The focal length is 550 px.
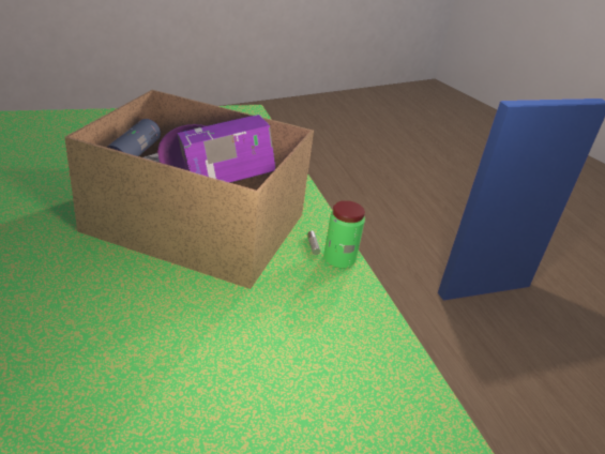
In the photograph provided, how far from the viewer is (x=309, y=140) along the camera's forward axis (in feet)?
3.904

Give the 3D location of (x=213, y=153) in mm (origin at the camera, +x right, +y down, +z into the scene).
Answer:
(-170, -140, 1057)

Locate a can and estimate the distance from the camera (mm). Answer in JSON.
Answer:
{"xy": [137, 138], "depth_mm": 1120}

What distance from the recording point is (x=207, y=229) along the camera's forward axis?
1.039 metres

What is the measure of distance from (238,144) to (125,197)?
24.1 centimetres

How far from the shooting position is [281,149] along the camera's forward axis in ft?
4.070

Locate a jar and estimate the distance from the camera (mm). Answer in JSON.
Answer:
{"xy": [344, 233], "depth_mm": 1110}

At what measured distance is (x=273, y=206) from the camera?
3.500 feet

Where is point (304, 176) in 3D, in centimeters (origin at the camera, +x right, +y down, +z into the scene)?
(0.5, -11.4, 123.3)

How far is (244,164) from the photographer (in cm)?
109.2

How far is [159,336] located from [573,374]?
183.9cm

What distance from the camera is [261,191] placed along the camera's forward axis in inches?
38.21

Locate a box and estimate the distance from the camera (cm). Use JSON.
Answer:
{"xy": [229, 149], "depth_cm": 106.5}

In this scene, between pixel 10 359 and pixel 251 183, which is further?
pixel 251 183

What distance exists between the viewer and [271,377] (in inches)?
35.72

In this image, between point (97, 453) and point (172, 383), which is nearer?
point (97, 453)

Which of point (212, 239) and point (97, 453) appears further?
point (212, 239)

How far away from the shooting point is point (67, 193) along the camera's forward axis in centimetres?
128.2

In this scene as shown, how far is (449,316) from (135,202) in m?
1.678

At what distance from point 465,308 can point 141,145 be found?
1.751 m
